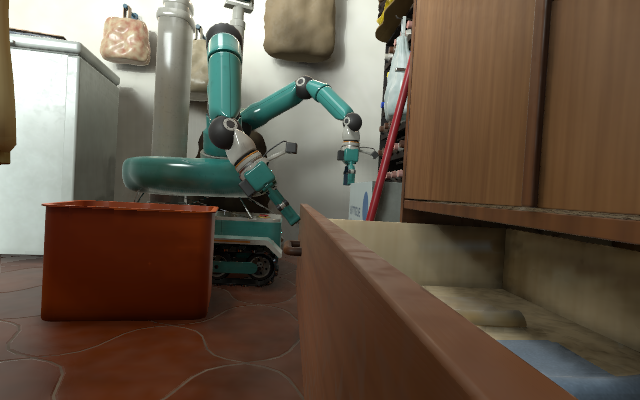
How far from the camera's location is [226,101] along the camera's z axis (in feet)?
2.759

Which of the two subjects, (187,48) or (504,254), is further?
(187,48)

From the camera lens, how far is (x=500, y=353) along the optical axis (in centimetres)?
8.1

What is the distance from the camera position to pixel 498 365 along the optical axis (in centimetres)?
7.5

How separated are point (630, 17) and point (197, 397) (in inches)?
27.33

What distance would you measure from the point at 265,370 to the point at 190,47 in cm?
123.7

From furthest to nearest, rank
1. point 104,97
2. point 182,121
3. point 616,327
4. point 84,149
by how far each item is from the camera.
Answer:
point 104,97
point 84,149
point 182,121
point 616,327

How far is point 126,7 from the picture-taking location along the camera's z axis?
1.962 metres

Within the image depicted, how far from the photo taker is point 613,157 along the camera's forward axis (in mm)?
353

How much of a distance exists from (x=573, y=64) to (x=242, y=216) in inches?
45.50

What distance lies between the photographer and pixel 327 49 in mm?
1996

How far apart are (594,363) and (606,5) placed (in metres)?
0.455

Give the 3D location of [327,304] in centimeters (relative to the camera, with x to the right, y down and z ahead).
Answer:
(0.5, 7.2, 27.4)

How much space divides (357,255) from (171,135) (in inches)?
53.31

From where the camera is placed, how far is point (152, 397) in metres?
0.592

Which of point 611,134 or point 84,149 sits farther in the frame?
point 84,149

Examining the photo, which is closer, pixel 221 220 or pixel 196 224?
pixel 196 224

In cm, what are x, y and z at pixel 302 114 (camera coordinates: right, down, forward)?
(-9.6, -46.8, 216.9)

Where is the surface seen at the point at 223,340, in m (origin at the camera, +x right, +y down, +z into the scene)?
(-0.202, 0.293, 0.827)

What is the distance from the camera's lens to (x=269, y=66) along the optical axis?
214.8cm

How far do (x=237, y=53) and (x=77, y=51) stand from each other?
0.969 metres

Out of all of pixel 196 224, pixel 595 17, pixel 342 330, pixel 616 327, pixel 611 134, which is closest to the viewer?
pixel 342 330

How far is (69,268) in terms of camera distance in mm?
876
